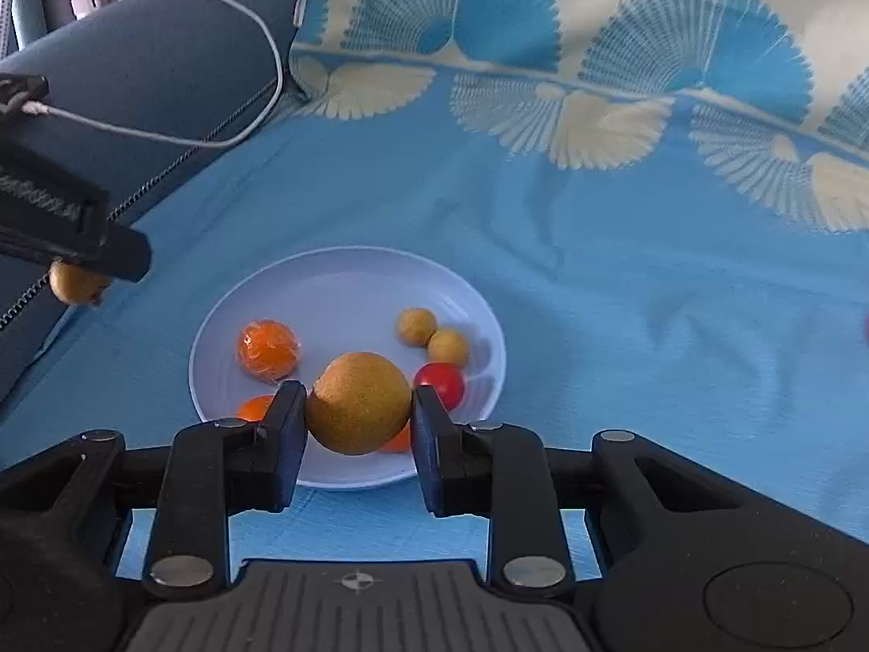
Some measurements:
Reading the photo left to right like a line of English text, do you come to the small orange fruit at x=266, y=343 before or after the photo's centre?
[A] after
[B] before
[B]
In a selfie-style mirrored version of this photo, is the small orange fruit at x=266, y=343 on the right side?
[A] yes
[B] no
[A]
